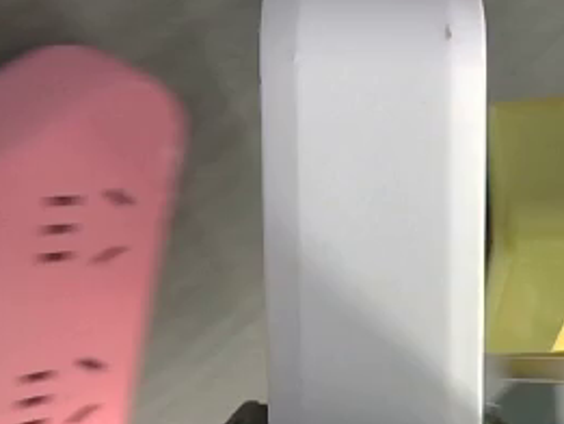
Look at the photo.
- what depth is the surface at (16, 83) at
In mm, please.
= 194
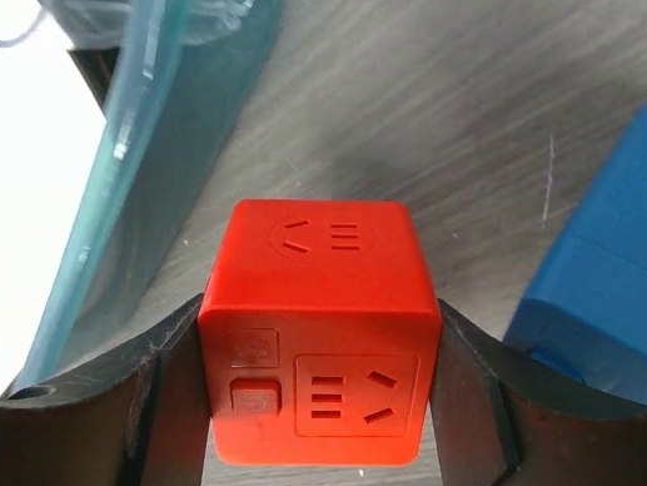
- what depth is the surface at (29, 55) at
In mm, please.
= 215
